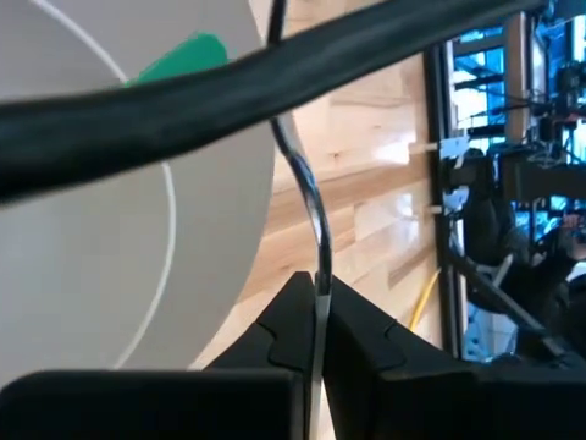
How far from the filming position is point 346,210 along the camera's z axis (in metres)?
0.450

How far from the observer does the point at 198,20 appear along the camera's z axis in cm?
27.6

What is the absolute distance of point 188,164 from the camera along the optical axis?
0.269 metres

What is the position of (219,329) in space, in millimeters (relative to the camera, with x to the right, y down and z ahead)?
(-56, 82, 293)

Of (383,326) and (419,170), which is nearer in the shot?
(383,326)

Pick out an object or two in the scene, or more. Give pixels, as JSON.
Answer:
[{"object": "thin silvery wire", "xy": [300, 183]}, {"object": "black cable", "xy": [253, 86]}]

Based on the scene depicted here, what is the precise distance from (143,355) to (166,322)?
2.4 cm

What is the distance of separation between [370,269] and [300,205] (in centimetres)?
16.9

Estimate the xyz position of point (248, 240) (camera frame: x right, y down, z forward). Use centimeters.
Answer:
(-3.6, 1.6, 31.7)

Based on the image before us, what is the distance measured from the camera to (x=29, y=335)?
0.622 feet

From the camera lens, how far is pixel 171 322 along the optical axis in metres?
0.258

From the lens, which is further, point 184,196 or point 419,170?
point 419,170

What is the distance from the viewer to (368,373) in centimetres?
6.1

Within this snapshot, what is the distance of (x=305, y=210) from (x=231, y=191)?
4.06 inches

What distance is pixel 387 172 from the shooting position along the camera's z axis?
0.543m

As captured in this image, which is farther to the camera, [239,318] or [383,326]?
[239,318]

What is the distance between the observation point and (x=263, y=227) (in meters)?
0.333

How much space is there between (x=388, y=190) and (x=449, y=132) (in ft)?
0.861
